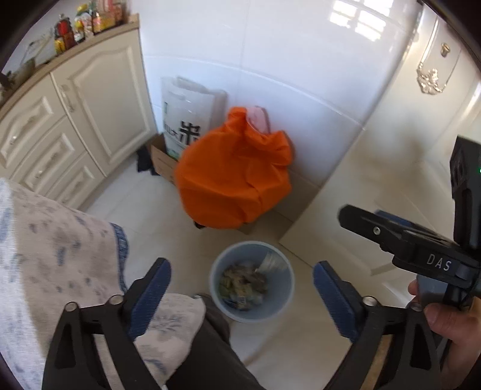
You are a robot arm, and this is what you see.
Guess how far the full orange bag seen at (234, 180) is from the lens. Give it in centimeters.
Approx. 55.2 centimeters
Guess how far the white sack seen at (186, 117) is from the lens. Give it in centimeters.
Approx. 55.9 centimeters
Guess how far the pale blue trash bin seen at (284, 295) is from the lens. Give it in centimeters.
Approx. 53.2 centimeters
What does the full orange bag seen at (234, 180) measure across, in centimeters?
Approx. 37.8 centimeters
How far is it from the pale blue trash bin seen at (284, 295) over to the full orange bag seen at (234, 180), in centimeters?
Approx. 38.6 centimeters
